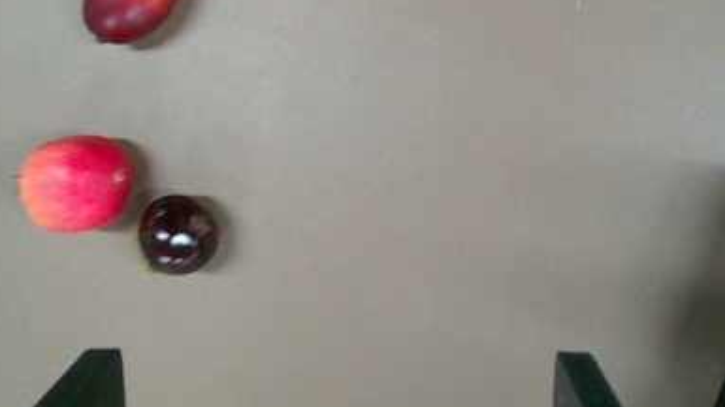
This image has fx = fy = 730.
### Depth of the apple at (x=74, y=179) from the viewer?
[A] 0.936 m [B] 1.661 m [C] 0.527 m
C

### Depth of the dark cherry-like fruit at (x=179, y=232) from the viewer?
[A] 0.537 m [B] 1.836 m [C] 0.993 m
A

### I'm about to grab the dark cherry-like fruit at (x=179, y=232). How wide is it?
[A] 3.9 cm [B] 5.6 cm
B

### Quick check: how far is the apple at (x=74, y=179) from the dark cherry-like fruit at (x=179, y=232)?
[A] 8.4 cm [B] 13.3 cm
A

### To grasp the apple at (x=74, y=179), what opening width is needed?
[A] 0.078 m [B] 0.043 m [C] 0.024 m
A

